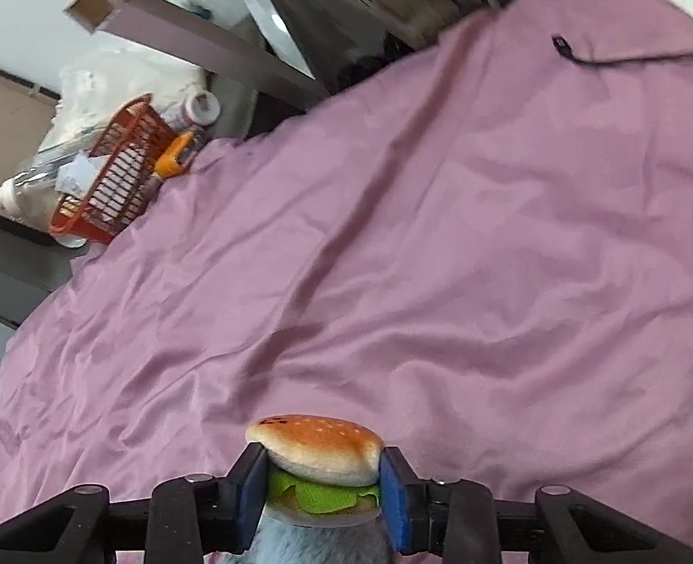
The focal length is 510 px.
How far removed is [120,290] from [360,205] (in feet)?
0.977

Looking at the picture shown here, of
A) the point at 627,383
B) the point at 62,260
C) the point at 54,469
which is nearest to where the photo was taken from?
the point at 627,383

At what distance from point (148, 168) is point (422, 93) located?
0.393 metres

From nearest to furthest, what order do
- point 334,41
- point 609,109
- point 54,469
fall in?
point 609,109
point 54,469
point 334,41

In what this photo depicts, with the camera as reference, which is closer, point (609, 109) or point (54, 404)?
point (609, 109)

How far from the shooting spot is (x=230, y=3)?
2.645 feet

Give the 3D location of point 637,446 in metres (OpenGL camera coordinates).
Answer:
(0.120, -0.063, -0.175)

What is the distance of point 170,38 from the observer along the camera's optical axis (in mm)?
459

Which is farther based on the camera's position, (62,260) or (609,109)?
(62,260)

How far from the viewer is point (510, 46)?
0.338 meters

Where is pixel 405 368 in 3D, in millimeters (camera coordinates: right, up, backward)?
(31, -45, -262)

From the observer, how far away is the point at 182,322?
1.269 ft

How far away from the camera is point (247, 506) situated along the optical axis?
103 mm

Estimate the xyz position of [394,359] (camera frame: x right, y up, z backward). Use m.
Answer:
(0.025, -0.040, -0.267)

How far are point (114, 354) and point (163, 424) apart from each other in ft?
0.440

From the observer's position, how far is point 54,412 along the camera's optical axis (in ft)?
1.539

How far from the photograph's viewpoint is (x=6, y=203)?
2.207ft

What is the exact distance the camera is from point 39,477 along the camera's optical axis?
0.437 m

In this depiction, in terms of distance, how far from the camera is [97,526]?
0.072m

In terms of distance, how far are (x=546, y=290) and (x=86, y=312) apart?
0.479m

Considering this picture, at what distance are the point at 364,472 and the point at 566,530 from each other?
0.066 meters

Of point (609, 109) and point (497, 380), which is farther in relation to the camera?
point (609, 109)

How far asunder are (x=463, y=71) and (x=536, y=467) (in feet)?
0.912
